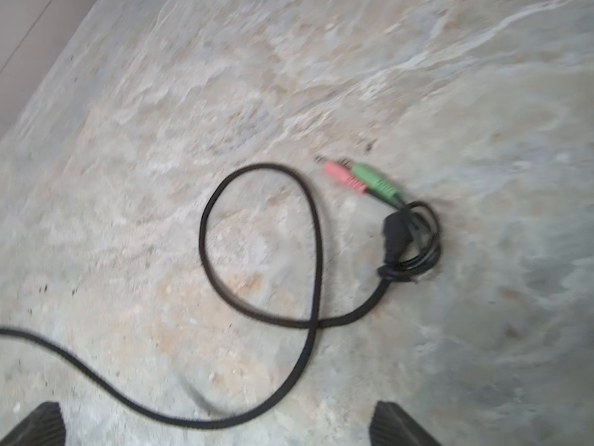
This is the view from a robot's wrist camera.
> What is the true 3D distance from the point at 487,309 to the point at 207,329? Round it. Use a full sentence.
The 3D distance between the point at 487,309 and the point at 207,329 comes to 0.16 meters.
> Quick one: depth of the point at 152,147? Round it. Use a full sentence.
The estimated depth of the point at 152,147 from the camera is 0.33 meters.
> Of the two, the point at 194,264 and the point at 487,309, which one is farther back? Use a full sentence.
Out of the point at 194,264 and the point at 487,309, the one further from the camera is the point at 194,264.
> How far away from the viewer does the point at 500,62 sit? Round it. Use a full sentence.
The z-distance from the camera to the point at 500,62 is 0.25 meters.
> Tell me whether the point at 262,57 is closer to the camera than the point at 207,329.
no
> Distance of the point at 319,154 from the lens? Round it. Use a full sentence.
The estimated depth of the point at 319,154 from the camera is 0.26 meters.
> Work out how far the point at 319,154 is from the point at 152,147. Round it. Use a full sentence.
Between the point at 319,154 and the point at 152,147, the distance is 0.18 meters.
